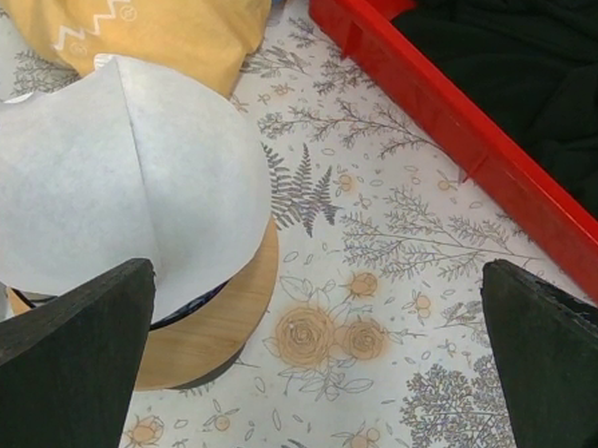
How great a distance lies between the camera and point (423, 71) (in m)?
0.398

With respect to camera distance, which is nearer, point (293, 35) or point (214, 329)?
point (214, 329)

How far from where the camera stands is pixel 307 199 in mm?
437

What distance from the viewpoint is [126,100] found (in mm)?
205

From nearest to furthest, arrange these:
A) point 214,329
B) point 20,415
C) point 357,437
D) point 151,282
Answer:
point 20,415, point 151,282, point 214,329, point 357,437

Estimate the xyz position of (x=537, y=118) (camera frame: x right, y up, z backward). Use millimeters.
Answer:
(177, 79, -420)

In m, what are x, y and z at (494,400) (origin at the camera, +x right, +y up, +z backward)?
(0.134, -0.121, -0.395)

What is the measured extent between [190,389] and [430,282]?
0.598 feet

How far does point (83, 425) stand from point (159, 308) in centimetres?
8.1

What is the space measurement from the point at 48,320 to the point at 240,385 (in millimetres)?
295

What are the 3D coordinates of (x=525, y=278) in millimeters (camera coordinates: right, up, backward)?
(49, -12, -123)

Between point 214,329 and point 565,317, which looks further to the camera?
point 214,329

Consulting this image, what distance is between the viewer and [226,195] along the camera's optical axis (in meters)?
0.199

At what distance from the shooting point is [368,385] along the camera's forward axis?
39.1cm

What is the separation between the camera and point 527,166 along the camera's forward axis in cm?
37.4

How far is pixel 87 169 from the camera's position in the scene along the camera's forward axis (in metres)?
0.199

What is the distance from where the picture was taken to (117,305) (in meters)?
0.125

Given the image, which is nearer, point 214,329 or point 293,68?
point 214,329

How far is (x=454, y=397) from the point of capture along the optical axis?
1.289 ft

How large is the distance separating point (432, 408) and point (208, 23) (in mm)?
314

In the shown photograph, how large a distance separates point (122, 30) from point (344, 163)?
19.0 centimetres

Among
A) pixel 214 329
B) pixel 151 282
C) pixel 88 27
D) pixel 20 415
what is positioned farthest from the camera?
pixel 88 27

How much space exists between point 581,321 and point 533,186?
0.298 meters
